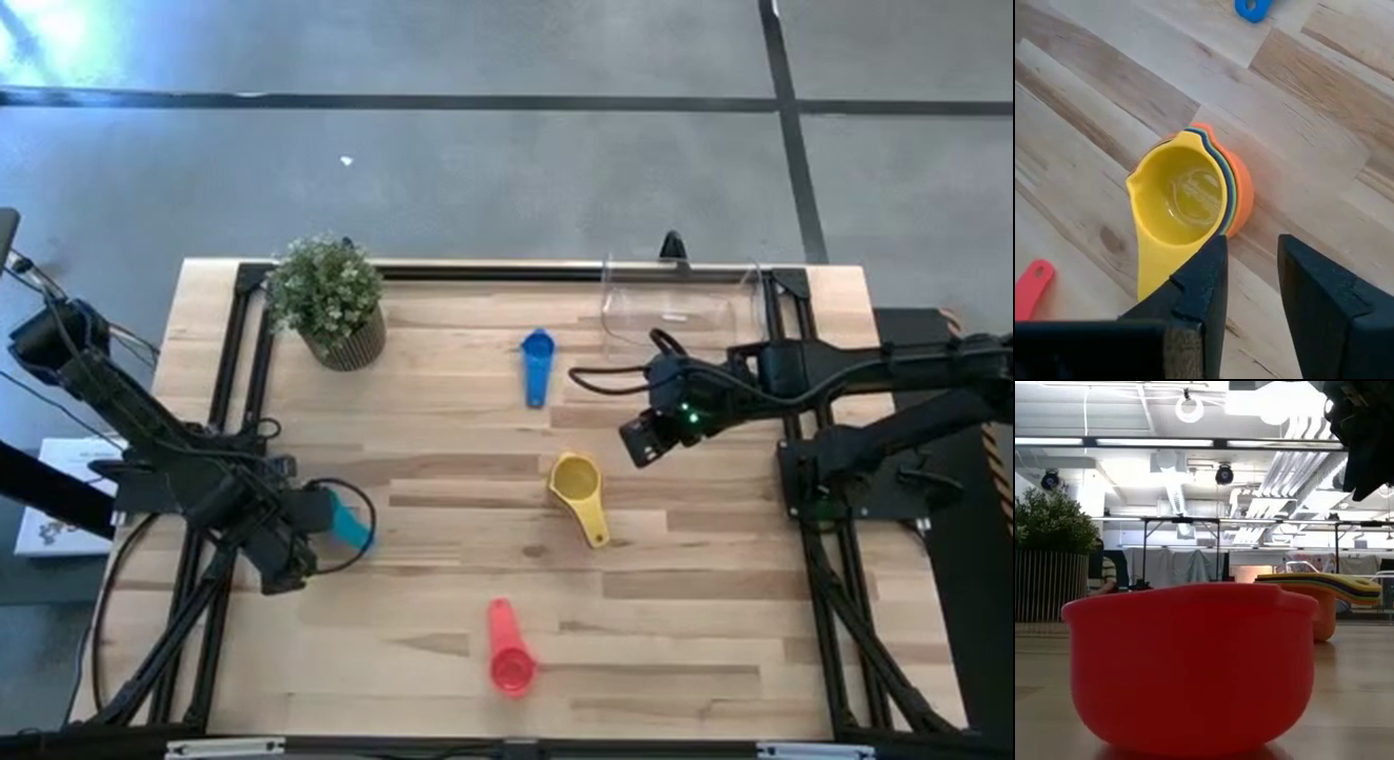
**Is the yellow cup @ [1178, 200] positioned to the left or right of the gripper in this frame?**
left

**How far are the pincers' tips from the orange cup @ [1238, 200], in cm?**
12.0 centimetres

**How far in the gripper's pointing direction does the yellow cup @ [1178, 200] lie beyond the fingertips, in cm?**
15.9 centimetres

